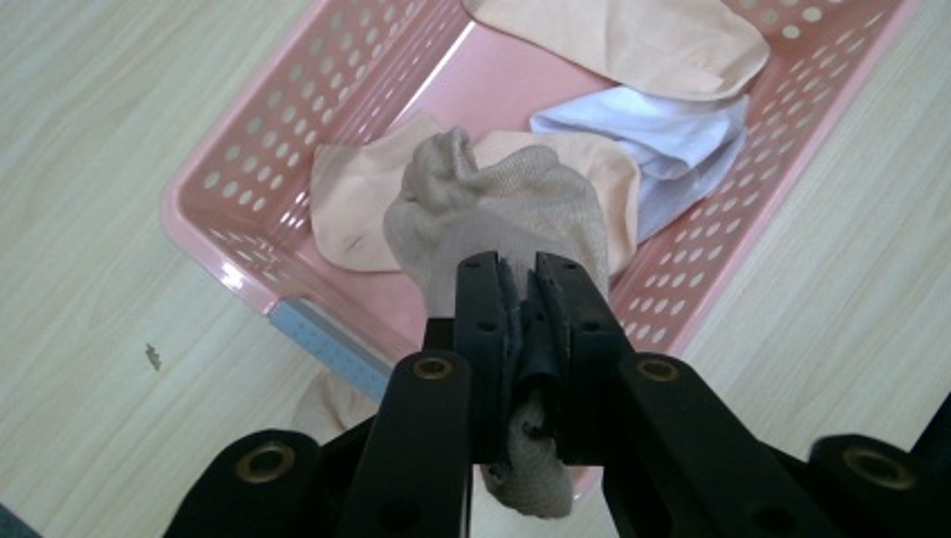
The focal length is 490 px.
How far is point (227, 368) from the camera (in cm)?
27.5
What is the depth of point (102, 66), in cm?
28.1
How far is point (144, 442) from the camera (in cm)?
27.1
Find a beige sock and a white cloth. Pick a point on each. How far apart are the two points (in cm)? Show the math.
Beige sock: at (676, 48), depth ≈ 28.3 cm
White cloth: at (682, 137), depth ≈ 25.1 cm
Difference across the image ≈ 6.2 cm
Depth difference = 28.3 − 25.1 = 3.2 cm
Distance = √(difference across the image² + depth difference²) = √(6.2² + 3.2²) = 7.0 cm
